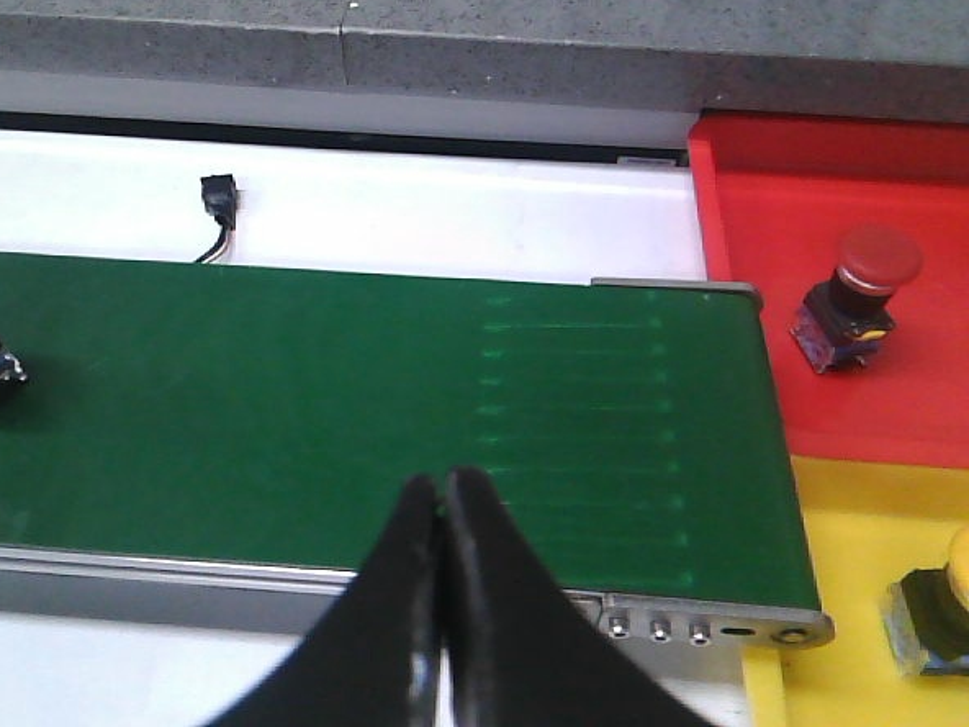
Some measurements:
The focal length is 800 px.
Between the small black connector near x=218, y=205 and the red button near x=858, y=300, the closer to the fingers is the red button.
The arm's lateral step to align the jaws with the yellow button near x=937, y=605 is 18.7cm right.
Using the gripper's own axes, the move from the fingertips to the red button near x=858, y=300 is 19.6cm right, 5.9cm down and 27.1cm forward.
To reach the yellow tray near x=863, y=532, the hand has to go right.
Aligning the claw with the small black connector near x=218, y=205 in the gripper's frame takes 14.5cm left and 4.3cm down.
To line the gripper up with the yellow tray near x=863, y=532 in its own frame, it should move 18.8cm right and 15.2cm down.
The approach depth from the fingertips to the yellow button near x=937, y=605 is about 15.8cm.
